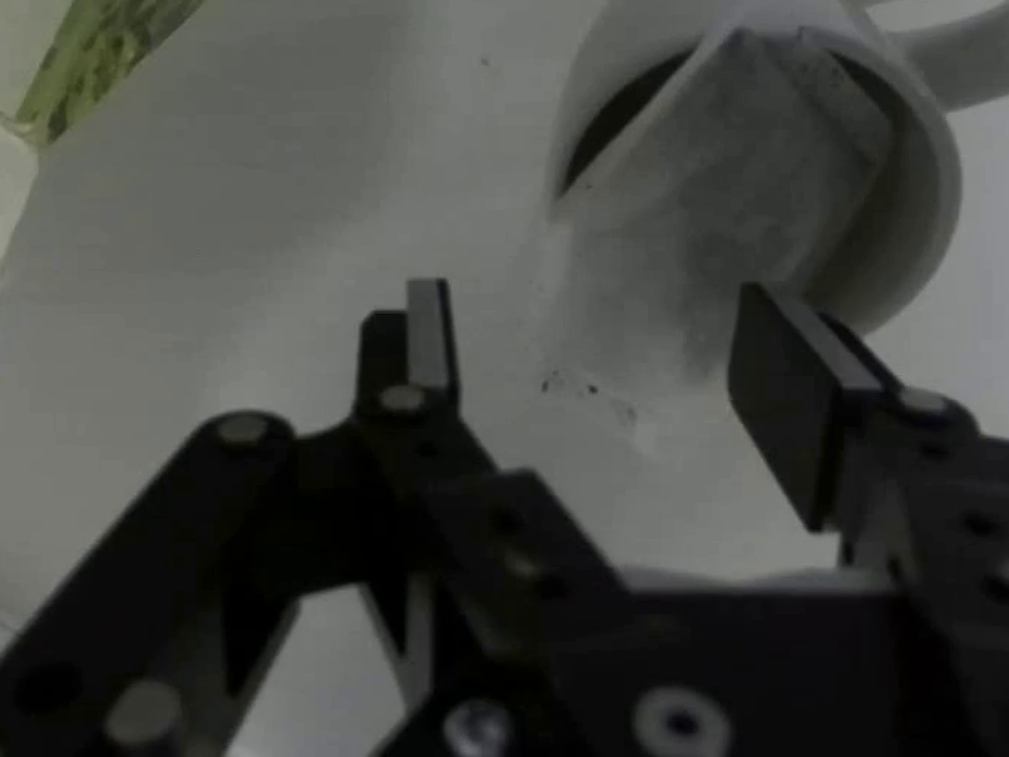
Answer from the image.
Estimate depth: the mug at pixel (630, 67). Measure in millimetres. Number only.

192

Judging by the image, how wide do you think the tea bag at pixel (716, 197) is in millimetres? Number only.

45

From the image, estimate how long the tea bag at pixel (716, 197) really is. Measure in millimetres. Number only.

79

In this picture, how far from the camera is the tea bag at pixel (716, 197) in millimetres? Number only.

188

